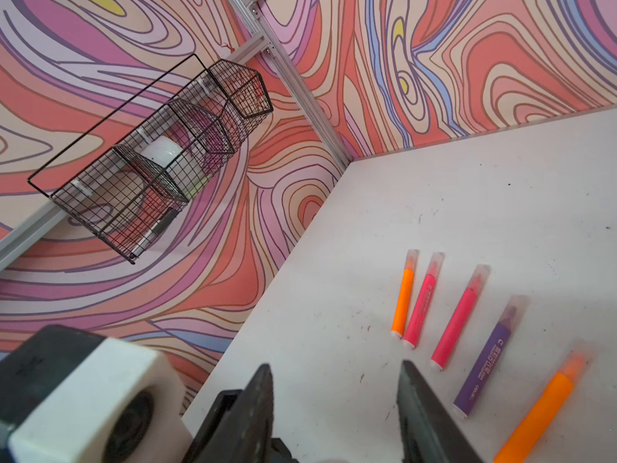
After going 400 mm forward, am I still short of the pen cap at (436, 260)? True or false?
False
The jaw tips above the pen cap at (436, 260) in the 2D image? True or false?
False
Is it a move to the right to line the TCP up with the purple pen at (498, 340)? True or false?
True
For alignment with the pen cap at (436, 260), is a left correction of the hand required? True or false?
False
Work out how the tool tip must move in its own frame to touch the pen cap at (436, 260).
151 mm to the right / 171 mm down / 300 mm forward
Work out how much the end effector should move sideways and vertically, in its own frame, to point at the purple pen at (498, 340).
175 mm to the right / 170 mm down
